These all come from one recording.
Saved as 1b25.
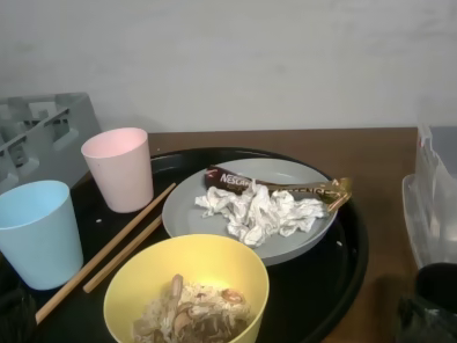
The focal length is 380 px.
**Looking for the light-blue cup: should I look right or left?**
left

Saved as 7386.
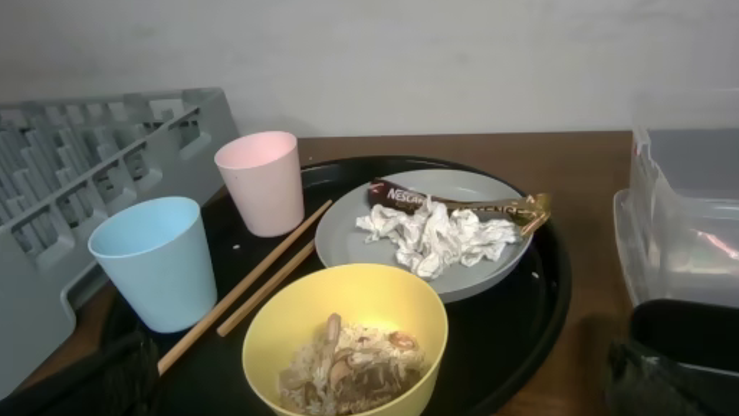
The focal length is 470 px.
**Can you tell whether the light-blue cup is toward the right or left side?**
left

